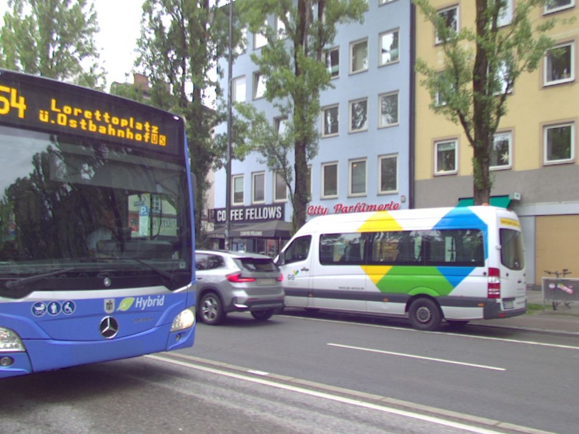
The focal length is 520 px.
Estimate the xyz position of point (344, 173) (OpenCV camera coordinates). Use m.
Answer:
(2.74, -2.10, 26.25)

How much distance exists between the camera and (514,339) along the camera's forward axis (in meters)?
9.91

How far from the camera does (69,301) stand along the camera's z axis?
477 centimetres

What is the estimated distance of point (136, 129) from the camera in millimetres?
5810

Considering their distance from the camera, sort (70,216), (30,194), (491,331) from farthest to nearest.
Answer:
(491,331), (30,194), (70,216)

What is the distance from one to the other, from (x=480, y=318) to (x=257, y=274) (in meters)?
4.46

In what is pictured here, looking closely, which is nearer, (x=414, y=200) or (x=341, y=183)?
(x=414, y=200)

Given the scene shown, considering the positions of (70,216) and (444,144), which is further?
(444,144)

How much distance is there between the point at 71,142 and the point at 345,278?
8071 mm

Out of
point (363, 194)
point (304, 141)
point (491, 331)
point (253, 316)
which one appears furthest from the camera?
point (363, 194)

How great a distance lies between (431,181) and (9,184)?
18.7 metres

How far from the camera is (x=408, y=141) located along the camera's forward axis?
79.1ft

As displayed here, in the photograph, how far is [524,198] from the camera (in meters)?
20.6

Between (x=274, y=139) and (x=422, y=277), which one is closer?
(x=422, y=277)

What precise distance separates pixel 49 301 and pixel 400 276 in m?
8.08

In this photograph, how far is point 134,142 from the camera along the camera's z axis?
18.9ft

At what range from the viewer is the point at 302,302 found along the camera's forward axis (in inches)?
422

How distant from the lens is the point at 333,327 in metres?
11.4

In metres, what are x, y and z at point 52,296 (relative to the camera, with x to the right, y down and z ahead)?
(-2.17, 0.71, 4.65)

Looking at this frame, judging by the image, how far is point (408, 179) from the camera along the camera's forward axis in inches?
944

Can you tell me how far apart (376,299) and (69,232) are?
7232 mm

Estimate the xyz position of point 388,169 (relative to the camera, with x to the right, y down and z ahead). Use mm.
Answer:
(5460, -2515, 28776)

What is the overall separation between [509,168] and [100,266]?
19368 mm
